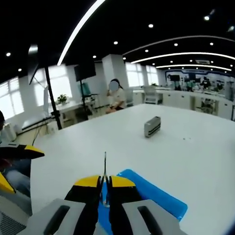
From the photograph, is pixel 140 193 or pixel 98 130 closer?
pixel 140 193

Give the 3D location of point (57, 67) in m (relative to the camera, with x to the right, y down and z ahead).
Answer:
(-2.414, -2.151, 3.412)

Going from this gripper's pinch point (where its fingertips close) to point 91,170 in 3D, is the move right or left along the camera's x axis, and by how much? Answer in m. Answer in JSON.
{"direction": "left", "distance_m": 0.063}

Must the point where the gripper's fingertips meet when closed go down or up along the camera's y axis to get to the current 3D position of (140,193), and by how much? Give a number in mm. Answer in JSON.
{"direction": "down", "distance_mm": 94}

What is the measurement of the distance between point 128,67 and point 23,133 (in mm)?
5870

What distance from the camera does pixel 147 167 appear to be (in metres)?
0.275

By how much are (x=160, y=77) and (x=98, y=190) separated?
689.1cm

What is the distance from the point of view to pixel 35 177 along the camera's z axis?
22.7 cm

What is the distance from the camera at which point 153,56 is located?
4.242 m

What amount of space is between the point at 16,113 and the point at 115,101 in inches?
149.08

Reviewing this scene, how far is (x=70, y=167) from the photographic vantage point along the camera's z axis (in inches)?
11.58

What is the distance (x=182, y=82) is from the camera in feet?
14.434

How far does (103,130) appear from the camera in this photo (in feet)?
1.898

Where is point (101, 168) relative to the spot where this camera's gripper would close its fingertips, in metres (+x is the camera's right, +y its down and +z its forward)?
(-0.033, 0.086, 0.166)

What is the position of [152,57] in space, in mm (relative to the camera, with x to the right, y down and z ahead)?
(1824, -2988, 4335)

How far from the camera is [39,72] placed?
9.772ft

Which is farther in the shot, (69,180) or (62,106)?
(62,106)

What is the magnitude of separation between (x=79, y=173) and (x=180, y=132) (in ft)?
1.536

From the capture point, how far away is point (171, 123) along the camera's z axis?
56.6cm

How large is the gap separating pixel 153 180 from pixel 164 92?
8.831 ft

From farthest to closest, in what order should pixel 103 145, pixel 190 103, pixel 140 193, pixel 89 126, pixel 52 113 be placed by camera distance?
pixel 190 103 → pixel 52 113 → pixel 89 126 → pixel 103 145 → pixel 140 193

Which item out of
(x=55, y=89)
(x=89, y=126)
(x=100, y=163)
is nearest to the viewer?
(x=100, y=163)

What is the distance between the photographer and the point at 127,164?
29.7 cm

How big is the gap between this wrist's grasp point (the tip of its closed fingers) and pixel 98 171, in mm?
186

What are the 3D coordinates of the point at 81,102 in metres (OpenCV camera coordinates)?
(-0.805, -0.364, 2.259)

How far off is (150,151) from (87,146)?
25.8 centimetres

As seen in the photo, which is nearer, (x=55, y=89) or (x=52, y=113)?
(x=52, y=113)
